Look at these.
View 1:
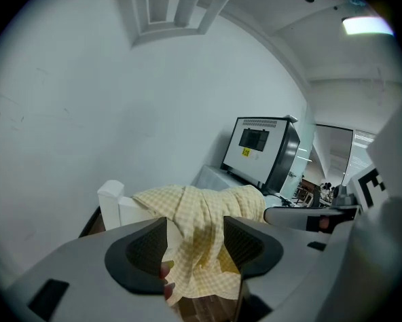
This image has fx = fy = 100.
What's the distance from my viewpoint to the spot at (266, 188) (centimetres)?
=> about 53.9cm
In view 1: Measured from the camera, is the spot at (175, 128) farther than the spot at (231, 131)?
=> no
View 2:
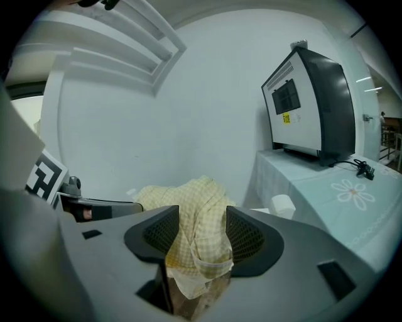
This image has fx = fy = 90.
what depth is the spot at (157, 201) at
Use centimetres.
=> about 15.0cm
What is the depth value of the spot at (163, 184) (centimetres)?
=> about 97.4cm
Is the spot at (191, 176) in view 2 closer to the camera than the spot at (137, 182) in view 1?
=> no
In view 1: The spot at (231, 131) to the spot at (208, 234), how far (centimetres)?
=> about 97.9cm
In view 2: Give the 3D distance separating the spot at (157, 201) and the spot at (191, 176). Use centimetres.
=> about 89.8cm
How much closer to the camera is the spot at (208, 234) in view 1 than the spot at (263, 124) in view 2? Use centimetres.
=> 56.5cm
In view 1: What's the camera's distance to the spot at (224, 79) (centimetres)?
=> about 80.6cm
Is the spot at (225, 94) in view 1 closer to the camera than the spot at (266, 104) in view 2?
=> no
